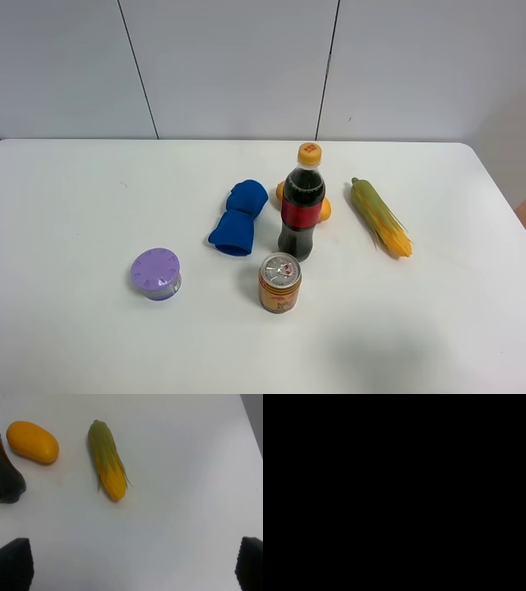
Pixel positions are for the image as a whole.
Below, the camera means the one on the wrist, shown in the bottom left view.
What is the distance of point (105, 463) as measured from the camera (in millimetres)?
396

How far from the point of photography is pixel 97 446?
1.343 ft

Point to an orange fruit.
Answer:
(33, 441)

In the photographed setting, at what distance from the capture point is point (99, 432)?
41.5cm
